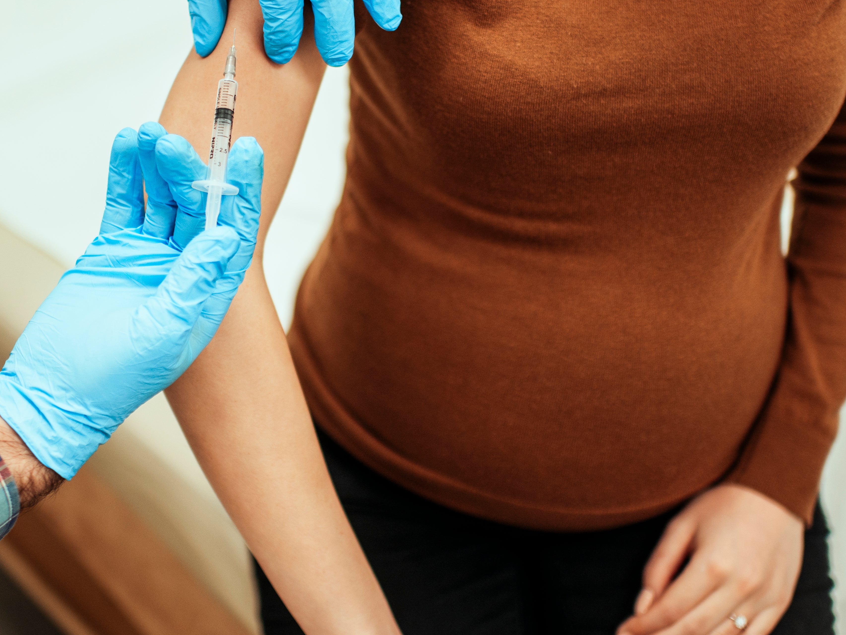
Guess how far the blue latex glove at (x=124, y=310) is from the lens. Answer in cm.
54.4 cm
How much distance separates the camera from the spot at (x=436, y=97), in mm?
561 mm
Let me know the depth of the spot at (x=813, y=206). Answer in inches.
29.5 in
